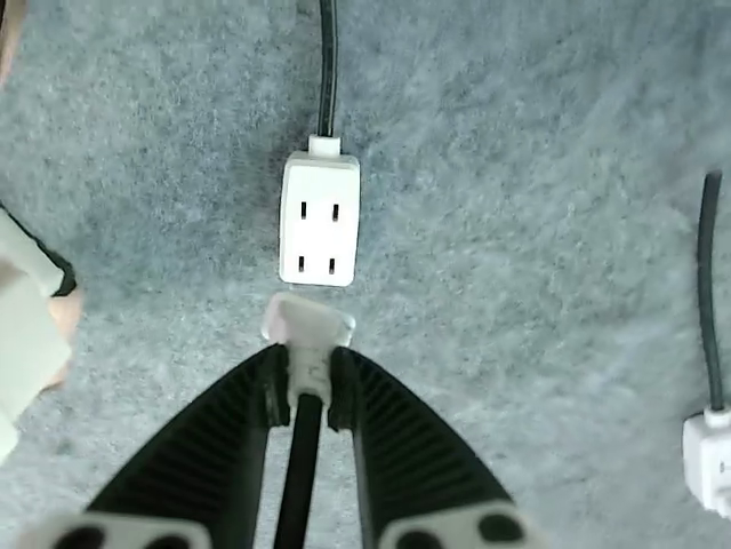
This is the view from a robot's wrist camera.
(1) Can you tell how far the grey carpet at column 547, row 172 is from the camera? Answer in a sentence.
Solution: It's roughly 9.2 inches from the lens.
(2) Now find how far the grey carpet at column 547, row 172 is from the outlet block at column 319, row 220. Tell me briefly.
Solution: 4.3 inches
(3) Guess how far the outlet block at column 319, row 220 is from the lens. Tell me briefly.
Solution: 7.8 inches, roughly.
(4) How far is pixel column 234, row 332 from me, looking through this camera? Answer in a sentence.
Solution: I'd say 9.7 inches.
(5) Distance between pixel column 103, row 349 and pixel column 234, row 332 please
Tell me briefly.
Solution: 2.3 inches or so.
